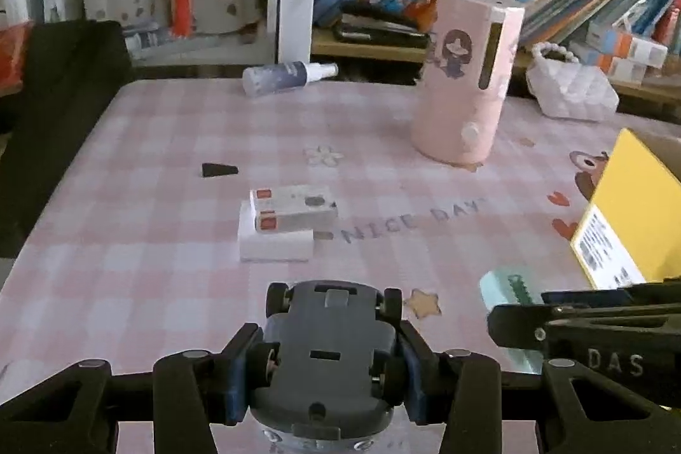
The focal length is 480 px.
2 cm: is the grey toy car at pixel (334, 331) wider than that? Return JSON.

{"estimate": true}

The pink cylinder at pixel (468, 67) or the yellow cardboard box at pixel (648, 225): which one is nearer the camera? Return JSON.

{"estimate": "yellow cardboard box"}

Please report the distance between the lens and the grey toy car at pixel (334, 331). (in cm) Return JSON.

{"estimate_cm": 12.7}

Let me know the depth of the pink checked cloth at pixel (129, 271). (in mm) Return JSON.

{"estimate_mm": 309}

